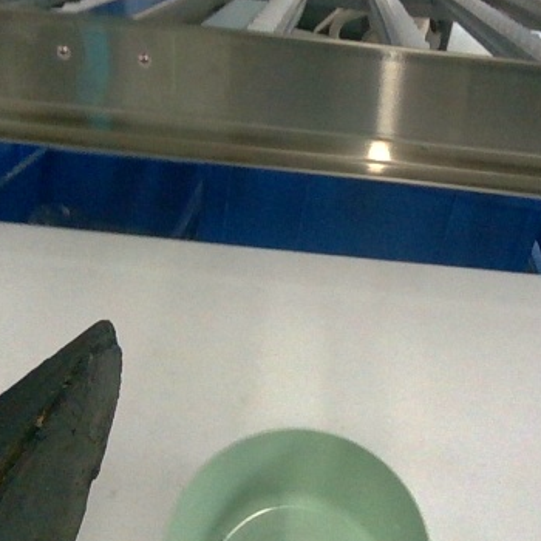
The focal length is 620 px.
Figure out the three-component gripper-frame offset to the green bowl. Looks like 3.0 cm to the left, 23.5 cm down and 13.6 cm forward.
